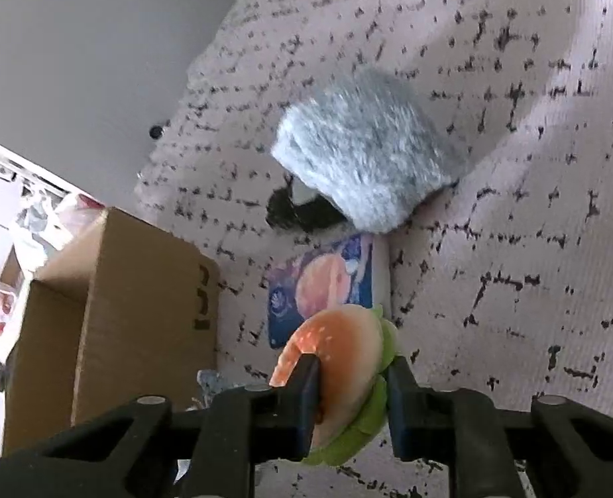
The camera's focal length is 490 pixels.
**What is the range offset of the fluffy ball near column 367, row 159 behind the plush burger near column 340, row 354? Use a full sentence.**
Relative to the camera, the fluffy ball near column 367, row 159 is deeper than the plush burger near column 340, row 354 by 0.067 meters.

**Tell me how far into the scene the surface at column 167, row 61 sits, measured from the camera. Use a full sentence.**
The distance between the lens and the surface at column 167, row 61 is 1.317 meters.

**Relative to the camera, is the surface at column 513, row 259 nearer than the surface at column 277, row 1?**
yes

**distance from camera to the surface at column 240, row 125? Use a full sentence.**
The z-distance from the camera to the surface at column 240, row 125 is 0.395 meters.

